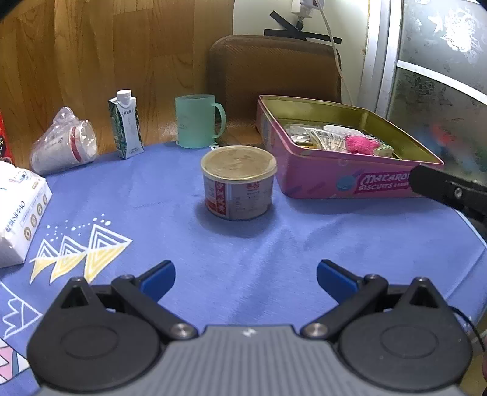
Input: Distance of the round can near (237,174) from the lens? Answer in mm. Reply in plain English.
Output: The camera sees the round can near (237,174) at a depth of 225 mm.
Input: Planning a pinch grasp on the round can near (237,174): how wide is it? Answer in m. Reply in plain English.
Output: The true width of the round can near (237,174) is 0.072 m.
